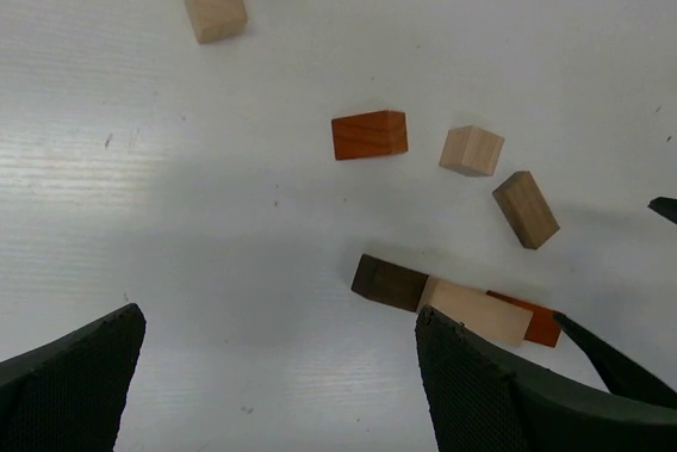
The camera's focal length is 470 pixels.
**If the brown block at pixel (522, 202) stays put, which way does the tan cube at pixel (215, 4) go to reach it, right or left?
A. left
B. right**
B

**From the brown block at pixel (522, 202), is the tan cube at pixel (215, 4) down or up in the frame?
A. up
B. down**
A

